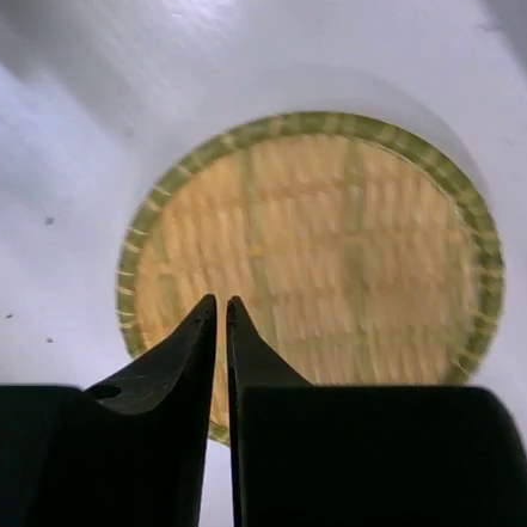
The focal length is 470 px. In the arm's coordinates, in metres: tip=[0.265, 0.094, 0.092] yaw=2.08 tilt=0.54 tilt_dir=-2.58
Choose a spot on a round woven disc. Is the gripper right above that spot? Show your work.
Round woven disc: pixel (355, 243)
Going straight down, the gripper lands at: (233, 234)
Gap right in the image ≈ 0.057 m
Gap up in the image ≈ -0.006 m
Image right, in the arm's axes = (cos(yaw), sin(yaw)) = (cos(2.08), sin(2.08)) = (-0.487, 0.873)
Image up, in the arm's axes = (-sin(yaw), cos(yaw)) = (-0.873, -0.487)
Move = gap right · image right + gap up · image up = 0.057 · (-0.487, 0.873) + (-0.006) · (-0.873, -0.487) = (-0.023, 0.053) m
Target = tip + move = (0.265, 0.094) + (-0.023, 0.053) = (0.242, 0.147) m
Length of the move = √((-0.023)² + 0.053²) = 0.058 m
Lined up (within 0.02 m)? 0.058 ≥ 0.02, so no
